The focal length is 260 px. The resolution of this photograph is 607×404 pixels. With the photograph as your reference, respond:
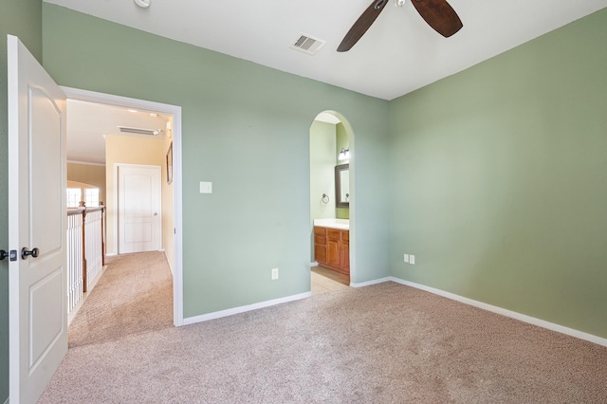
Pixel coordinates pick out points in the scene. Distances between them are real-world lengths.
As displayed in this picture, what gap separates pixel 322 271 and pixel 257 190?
7.22ft

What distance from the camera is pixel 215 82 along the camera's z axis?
2.71 m

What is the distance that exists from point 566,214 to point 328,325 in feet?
7.78

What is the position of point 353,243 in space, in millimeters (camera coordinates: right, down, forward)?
(698, 578, 3678)

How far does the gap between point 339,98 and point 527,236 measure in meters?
2.63

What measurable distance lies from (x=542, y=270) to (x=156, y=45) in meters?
4.19

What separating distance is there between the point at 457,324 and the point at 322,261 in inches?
93.4

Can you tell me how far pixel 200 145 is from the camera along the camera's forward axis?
8.60 ft

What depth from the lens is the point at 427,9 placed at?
1734 mm

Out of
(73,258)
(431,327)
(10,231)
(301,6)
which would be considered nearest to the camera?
(10,231)

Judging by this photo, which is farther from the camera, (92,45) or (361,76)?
(361,76)

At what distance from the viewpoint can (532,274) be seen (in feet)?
8.35

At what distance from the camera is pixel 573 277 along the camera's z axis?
7.56 feet

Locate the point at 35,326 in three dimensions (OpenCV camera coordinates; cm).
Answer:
(-157, 73, 154)

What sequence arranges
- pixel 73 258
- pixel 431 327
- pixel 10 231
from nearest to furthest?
pixel 10 231 < pixel 431 327 < pixel 73 258

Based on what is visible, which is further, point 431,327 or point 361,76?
point 361,76

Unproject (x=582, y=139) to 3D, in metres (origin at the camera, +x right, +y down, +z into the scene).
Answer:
(2.40, -0.53, 2.26)

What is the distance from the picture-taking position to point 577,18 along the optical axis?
2252mm

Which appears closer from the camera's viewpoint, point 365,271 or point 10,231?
point 10,231

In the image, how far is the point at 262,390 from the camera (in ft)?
5.38

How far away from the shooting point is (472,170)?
301 centimetres

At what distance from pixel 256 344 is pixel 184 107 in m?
2.27

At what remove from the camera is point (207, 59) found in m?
2.68
